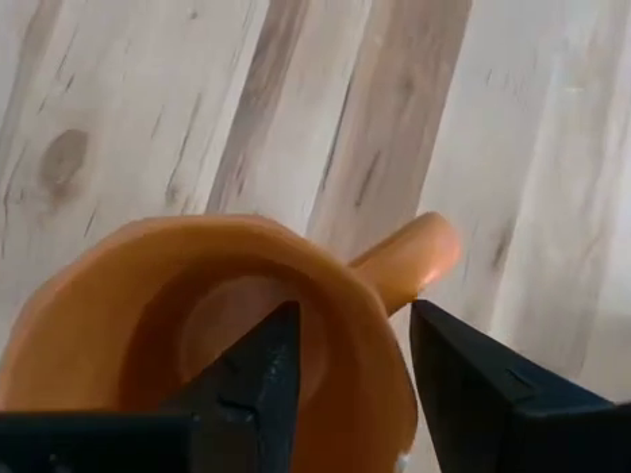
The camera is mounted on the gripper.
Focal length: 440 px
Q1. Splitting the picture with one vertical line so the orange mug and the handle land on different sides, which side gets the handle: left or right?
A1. right

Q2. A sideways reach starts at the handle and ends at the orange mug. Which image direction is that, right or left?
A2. left

